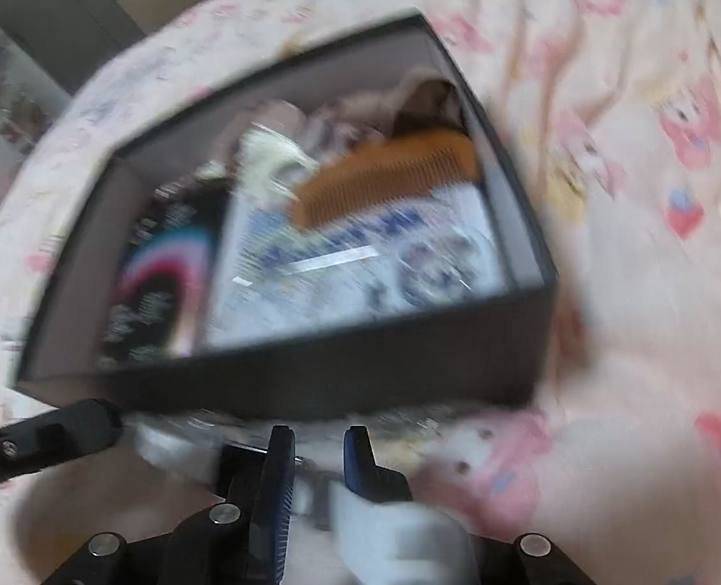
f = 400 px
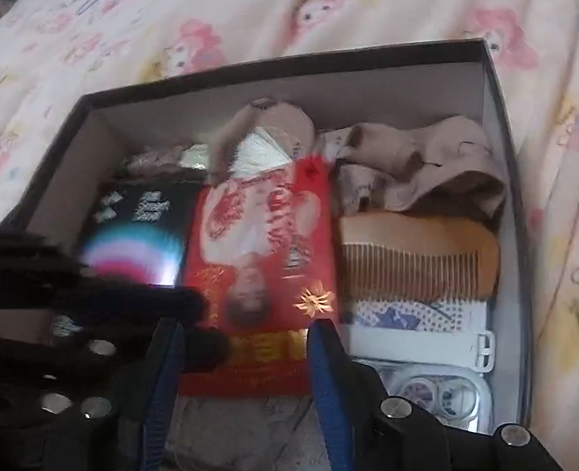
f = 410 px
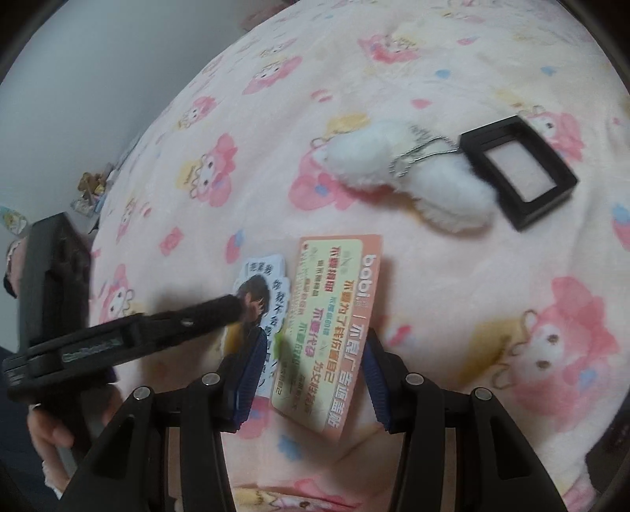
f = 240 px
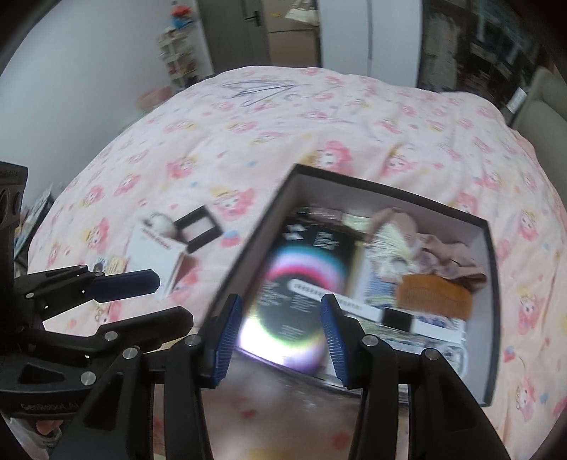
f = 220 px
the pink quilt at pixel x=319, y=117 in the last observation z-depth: 22.0 inches
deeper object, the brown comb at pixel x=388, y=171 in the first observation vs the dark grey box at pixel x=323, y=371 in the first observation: the brown comb
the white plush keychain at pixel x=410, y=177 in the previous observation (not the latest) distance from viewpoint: 4.4 inches
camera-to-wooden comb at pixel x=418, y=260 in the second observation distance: 8.0 inches
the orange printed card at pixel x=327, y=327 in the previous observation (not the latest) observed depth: 4.7 inches
